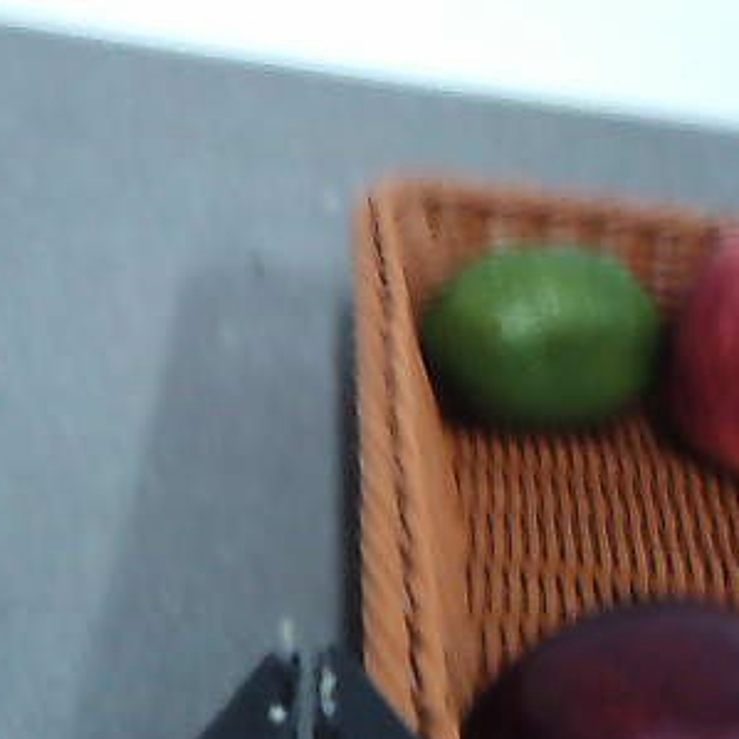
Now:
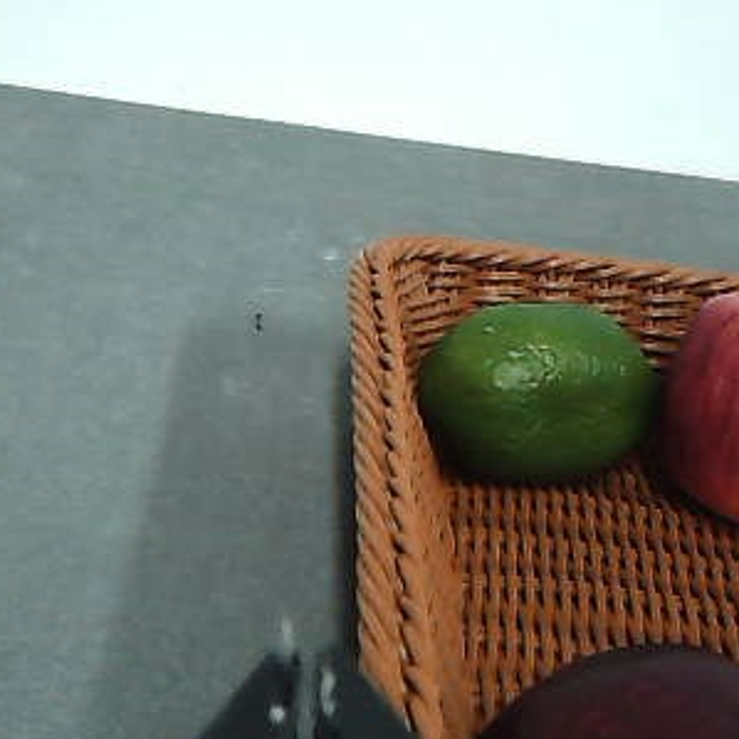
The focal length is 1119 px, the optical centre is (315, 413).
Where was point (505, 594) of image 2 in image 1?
[509, 546]
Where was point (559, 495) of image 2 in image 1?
[564, 446]
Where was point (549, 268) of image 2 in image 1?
[555, 211]
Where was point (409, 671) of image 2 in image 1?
[412, 620]
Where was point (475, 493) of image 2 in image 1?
[479, 443]
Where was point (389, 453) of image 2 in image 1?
[393, 403]
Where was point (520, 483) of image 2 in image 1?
[524, 433]
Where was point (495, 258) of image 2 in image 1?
[499, 200]
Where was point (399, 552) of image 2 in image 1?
[403, 503]
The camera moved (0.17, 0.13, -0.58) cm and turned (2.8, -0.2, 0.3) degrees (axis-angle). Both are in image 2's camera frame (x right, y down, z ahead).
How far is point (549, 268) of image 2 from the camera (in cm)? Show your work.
Same point in image 1: (555, 211)
Lens distortion: small
With the camera's turn undone = (555, 211) rotated by (-2.8, 0.2, -0.3) degrees = (556, 266)
Shift in x = 556 - 549 = 7 px, too small to triangulate
Depth by eye ≈ 40.6 cm
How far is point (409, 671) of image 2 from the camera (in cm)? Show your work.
Same point in image 1: (412, 620)
Lens distortion: small
With the camera's turn undone = (412, 620) rotated by (-2.8, 0.2, -0.3) degrees = (418, 677)
Shift in x = 418 - 409 = 9 px, too small to triangulate
Depth by eye ≈ 21.1 cm
